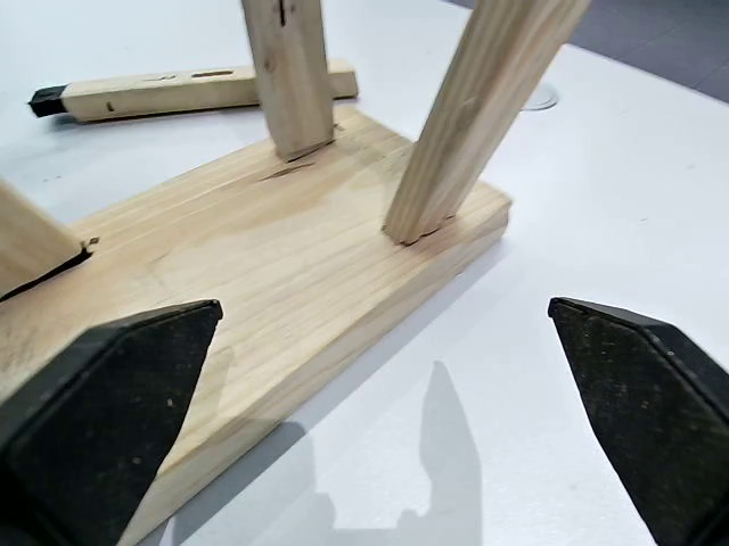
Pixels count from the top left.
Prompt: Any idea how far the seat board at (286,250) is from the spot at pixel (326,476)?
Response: 9.5 cm

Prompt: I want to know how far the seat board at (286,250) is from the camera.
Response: 15.9 cm

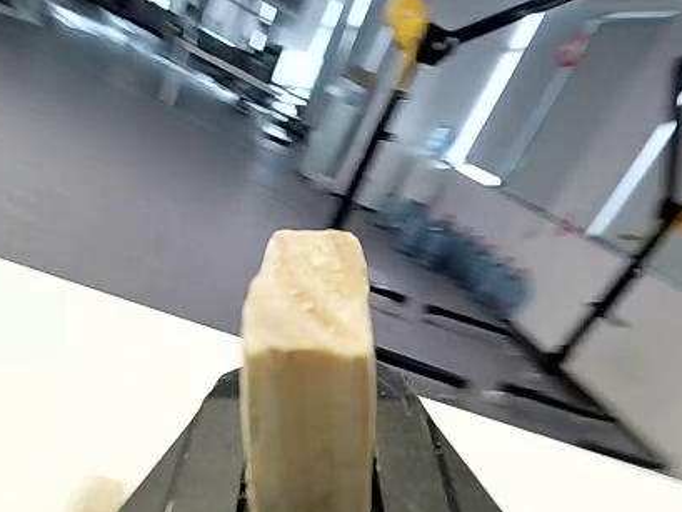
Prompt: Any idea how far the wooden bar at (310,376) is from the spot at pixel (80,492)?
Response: 24.3 cm

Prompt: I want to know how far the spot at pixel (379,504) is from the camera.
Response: 5.8 cm

